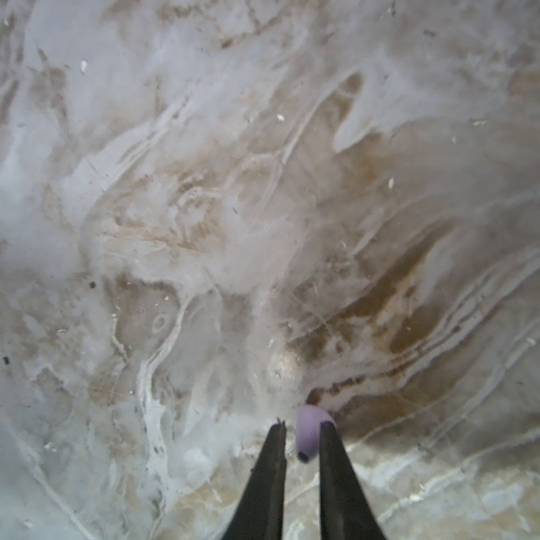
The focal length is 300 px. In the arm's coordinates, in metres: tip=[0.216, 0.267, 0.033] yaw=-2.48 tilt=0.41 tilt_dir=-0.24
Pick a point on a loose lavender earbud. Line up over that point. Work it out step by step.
Loose lavender earbud: at (309, 432)
Going straight down, the gripper lands at: (312, 405)
Error right in the image ≈ 0.001 m
Error up in the image ≈ -0.007 m
Image right, in the arm's axes = (cos(yaw), sin(yaw)) = (cos(-2.48), sin(-2.48)) = (-0.789, -0.614)
Image up, in the arm's axes = (-sin(yaw), cos(yaw)) = (0.614, -0.789)
Move = error right × image right + error up × image up = 0.001 × (-0.789, -0.614) + (-0.007) × (0.614, -0.789) = (-0.005, 0.005) m
Goal = tip + move = (0.216, 0.267) + (-0.005, 0.005) = (0.211, 0.272) m
Distance to move = √((-0.005)² + 0.005²) = 0.007 m
Lined up before the move (within 0.02 m)? 0.007 < 0.02, so yes
